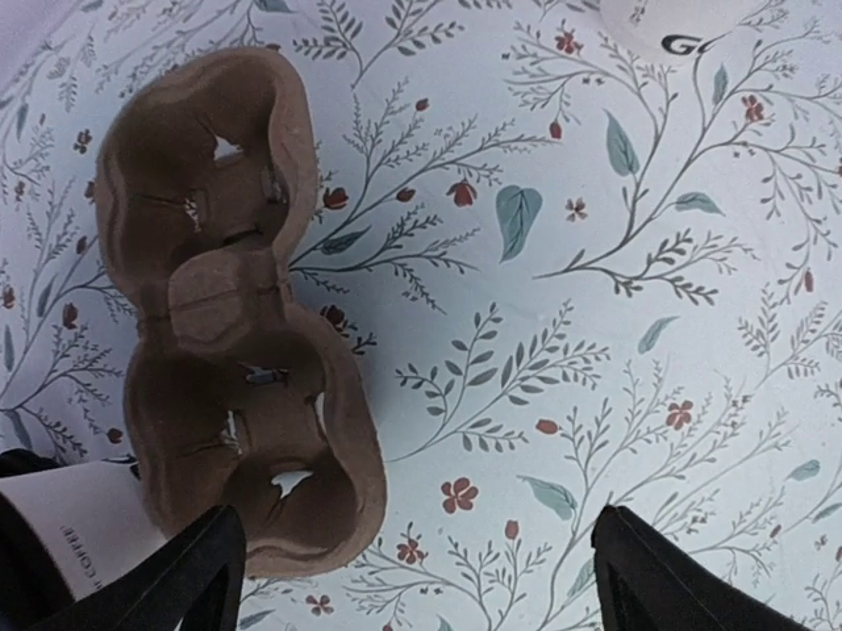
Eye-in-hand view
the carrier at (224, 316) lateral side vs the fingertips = Left
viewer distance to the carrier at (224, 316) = 0.15 m
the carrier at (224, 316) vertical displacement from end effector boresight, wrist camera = 0.02 m up
